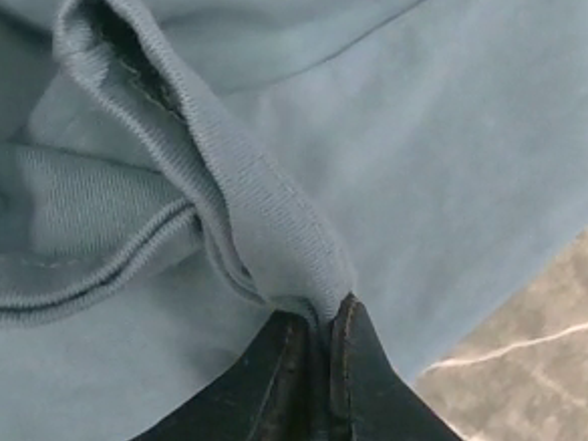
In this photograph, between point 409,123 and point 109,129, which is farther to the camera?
point 409,123

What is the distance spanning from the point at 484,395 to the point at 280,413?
6.95 inches

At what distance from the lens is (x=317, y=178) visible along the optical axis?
200 mm

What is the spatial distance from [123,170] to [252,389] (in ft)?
0.26

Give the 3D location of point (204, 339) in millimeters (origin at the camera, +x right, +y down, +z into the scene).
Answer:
(-21, 29, 193)

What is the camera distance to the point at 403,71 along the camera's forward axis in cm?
19.9

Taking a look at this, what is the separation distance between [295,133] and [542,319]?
4.38 inches

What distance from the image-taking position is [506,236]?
22.4cm

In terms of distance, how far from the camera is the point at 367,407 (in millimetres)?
92

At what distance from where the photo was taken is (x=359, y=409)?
0.300 feet

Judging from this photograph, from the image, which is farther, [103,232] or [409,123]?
[409,123]

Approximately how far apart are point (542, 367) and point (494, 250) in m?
0.06

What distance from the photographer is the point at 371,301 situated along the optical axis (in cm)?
21.9

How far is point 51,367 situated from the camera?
19.3 cm

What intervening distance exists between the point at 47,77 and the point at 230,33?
0.135ft

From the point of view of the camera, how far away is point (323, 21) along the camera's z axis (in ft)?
0.62

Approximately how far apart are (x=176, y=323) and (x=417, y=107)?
0.08 m

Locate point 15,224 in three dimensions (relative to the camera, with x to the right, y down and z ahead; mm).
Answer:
(-57, 1, 166)

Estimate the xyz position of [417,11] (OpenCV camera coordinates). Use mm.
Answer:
(31, -52, 196)

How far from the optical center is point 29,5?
6.61 inches
